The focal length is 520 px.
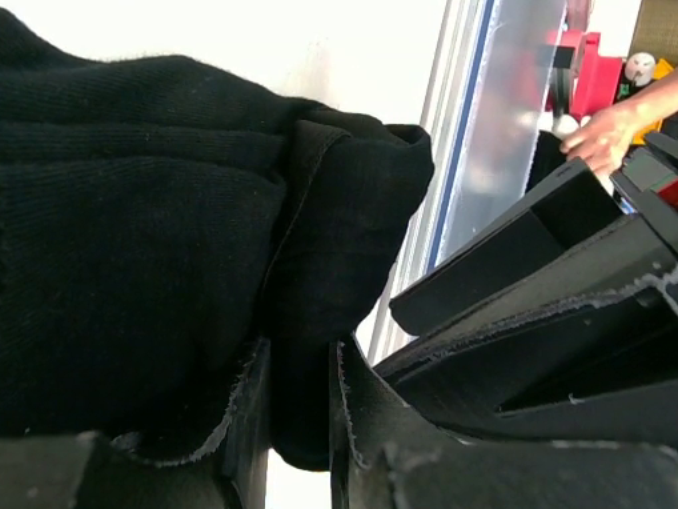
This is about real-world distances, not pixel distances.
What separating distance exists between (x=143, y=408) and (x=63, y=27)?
66mm

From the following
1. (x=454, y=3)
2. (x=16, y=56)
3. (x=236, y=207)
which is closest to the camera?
(x=16, y=56)

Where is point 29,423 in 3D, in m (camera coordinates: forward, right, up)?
(0.077, -0.046, -0.025)

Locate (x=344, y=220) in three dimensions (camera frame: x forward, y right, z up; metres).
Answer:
(0.122, 0.001, 0.008)

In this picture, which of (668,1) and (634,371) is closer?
(634,371)

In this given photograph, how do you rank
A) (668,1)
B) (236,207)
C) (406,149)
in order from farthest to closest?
(668,1), (406,149), (236,207)

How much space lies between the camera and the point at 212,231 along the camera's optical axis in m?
0.10

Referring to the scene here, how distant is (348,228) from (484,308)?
3.6cm

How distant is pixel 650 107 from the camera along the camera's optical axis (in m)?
0.74

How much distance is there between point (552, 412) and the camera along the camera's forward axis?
11.8cm

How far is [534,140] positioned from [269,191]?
29.01 inches

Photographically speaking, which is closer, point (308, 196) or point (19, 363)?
point (19, 363)

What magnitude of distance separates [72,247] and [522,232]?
0.13m

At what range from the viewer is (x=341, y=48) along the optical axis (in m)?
0.16

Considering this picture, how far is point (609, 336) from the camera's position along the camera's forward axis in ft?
0.36

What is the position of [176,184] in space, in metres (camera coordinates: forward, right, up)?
(0.091, -0.029, 0.012)

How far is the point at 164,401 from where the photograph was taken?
10.0 cm

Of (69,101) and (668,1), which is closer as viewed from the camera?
(69,101)

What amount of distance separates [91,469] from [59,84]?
57mm

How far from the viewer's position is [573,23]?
0.78 m

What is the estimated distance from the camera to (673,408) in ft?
0.36

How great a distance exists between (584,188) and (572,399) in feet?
0.23

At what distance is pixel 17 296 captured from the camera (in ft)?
0.23
